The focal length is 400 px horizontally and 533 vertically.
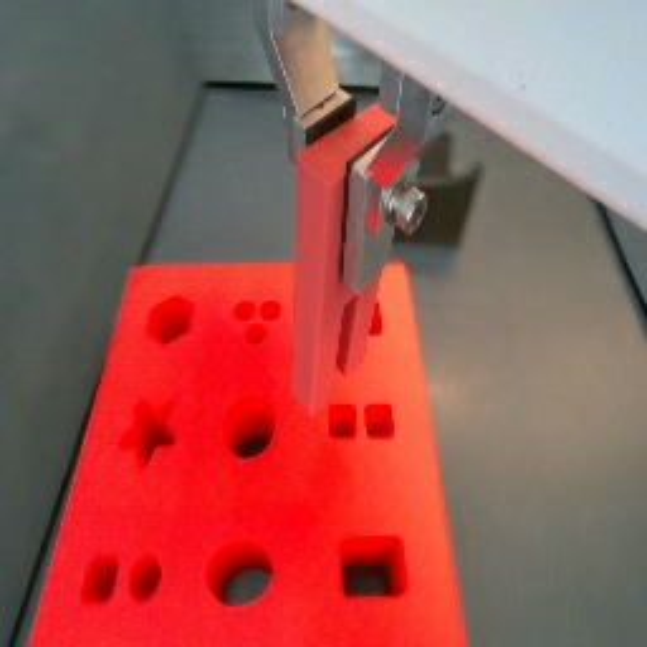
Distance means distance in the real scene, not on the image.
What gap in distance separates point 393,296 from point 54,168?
1.013 feet

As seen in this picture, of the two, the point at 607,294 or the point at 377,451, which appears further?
the point at 607,294

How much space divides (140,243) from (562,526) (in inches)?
16.21

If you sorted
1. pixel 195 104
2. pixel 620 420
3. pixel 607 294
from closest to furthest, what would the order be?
pixel 620 420
pixel 607 294
pixel 195 104

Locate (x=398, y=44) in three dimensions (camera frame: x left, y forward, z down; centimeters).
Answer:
(-1.6, 7.6, -4.1)

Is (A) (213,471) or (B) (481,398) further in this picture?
(B) (481,398)

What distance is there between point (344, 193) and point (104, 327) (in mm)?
301

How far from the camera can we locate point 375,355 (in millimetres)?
291

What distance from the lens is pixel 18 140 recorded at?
13.04 inches

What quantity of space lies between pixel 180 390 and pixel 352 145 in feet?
0.658

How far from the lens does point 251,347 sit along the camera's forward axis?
0.962 feet

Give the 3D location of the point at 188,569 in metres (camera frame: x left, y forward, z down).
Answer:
(0.072, 0.222, 0.103)

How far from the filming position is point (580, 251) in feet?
1.358

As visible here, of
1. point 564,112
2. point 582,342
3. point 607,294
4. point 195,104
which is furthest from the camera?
point 195,104

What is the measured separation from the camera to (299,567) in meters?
0.223

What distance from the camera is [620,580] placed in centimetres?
26.6

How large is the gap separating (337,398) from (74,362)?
0.711 ft

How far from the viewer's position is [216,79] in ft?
1.822

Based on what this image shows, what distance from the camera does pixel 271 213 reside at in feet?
1.439

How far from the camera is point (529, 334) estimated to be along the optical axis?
36.3cm

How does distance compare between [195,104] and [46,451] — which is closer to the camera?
[46,451]

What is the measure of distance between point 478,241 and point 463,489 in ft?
0.695

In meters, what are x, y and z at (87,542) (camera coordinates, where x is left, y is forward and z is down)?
(0.133, 0.229, 0.095)
